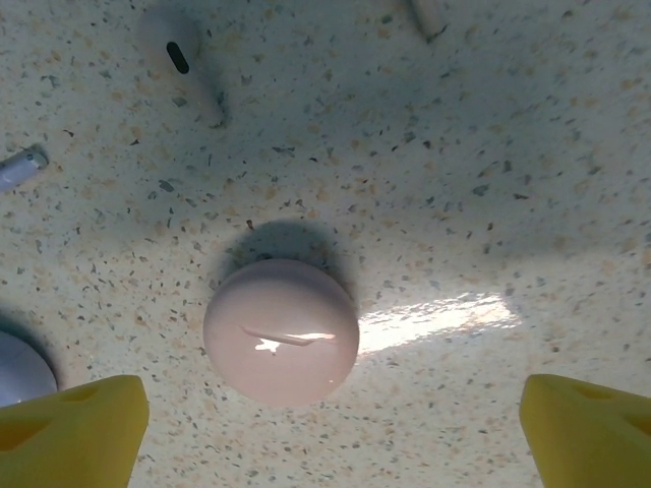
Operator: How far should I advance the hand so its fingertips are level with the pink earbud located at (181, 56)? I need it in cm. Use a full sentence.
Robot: The fingertips would draw level with the pink earbud located at (181, 56) after a forward move of 5 cm.
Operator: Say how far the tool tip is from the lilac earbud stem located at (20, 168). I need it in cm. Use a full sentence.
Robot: The distance separating the lilac earbud stem located at (20, 168) from the fingertips is 12 cm.
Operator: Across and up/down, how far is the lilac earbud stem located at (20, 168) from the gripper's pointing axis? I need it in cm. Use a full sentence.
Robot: To center the lilac earbud stem located at (20, 168) on the tool axis, the gripper moves 10 cm left and 4 cm up.
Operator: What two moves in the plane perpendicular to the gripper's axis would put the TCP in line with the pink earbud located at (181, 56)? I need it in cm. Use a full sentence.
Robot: To center the pink earbud located at (181, 56) on the tool axis, the gripper moves 4 cm left and 7 cm up.
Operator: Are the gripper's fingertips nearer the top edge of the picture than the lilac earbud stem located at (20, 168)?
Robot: No.
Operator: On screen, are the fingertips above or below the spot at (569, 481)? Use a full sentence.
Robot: In the photo, the fingertips are above the spot at (569, 481).
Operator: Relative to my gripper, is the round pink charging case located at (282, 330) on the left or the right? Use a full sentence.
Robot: To reach the round pink charging case located at (282, 330), the hand has to go left.
